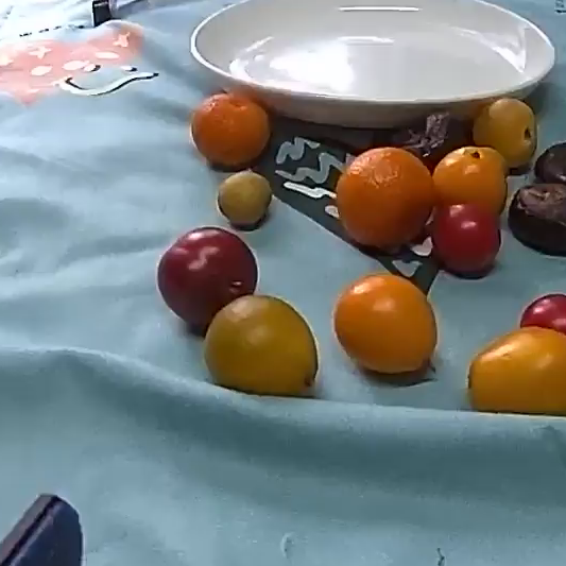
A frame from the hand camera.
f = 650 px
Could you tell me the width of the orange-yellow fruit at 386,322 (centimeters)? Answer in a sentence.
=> For the orange-yellow fruit at 386,322, the width is 3.8 cm.
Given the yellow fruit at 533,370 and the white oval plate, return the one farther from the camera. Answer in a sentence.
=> Of the yellow fruit at 533,370 and the white oval plate, the more remote from the camera is the white oval plate.
